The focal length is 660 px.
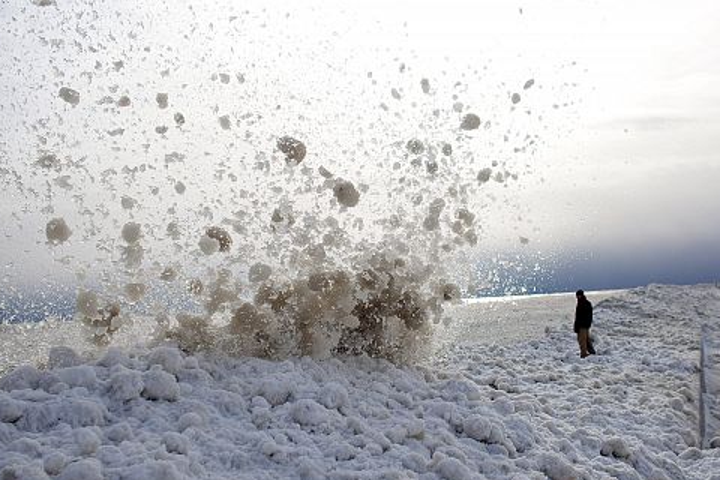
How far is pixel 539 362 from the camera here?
12.4 meters

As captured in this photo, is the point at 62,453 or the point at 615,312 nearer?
the point at 62,453

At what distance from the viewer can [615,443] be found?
6.40 metres

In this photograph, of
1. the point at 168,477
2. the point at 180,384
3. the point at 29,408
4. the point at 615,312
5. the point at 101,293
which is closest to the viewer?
the point at 168,477

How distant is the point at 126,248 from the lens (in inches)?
284

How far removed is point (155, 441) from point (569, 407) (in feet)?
17.8

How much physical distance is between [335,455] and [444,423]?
50.0 inches

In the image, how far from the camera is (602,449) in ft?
21.1

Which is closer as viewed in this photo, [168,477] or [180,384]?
[168,477]

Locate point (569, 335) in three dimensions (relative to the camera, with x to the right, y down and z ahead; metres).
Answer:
(5.80, 2.66, 17.69)

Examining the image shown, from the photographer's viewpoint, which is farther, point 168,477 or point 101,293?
point 101,293

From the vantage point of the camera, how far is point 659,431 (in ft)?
25.5

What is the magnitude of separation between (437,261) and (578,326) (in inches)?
293

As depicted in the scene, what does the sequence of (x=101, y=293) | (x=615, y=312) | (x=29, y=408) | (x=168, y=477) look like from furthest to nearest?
(x=615, y=312), (x=101, y=293), (x=29, y=408), (x=168, y=477)

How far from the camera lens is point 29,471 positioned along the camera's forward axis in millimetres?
3600

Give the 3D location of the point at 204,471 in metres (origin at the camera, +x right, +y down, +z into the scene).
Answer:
(-0.94, 1.43, 4.14)

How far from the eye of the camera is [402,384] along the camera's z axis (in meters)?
6.38

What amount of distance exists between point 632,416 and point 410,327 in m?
3.18

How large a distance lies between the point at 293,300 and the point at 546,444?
293 cm

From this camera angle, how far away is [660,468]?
20.6 ft

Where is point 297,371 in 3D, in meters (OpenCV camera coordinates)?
(-0.54, 1.17, 5.93)

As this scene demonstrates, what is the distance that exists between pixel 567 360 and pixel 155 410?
33.5 feet

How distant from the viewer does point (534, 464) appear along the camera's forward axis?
212 inches
